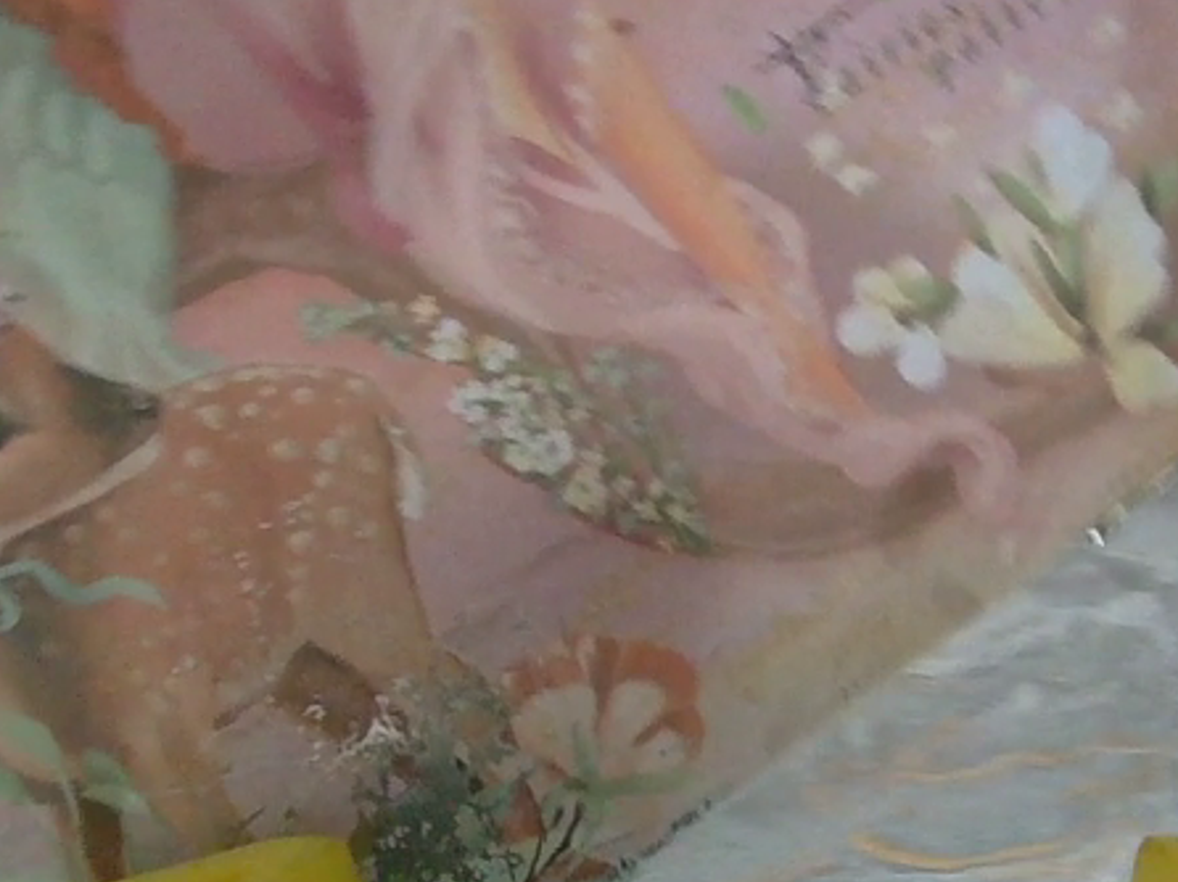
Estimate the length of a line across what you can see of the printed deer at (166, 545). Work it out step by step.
Real size ~ 3.6 cm
Edge pixels: (134, 782), (188, 384)
Size in pixels = sqrt((188 - 134)**2 + (782 - 384)**2) = 402 px
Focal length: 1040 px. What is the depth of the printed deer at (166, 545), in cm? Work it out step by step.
Distance from the camera = focal length * real size / size in pixels = 1040 * 3.6 / 402 = 9.3 cm
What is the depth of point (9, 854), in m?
0.090
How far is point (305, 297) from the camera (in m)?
0.094
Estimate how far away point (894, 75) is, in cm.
10.5
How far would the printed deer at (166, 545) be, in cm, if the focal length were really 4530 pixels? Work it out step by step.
Distance from the camera = focal length * real size / size in pixels = 4530 * 3.6 / 402 = 40.6 cm
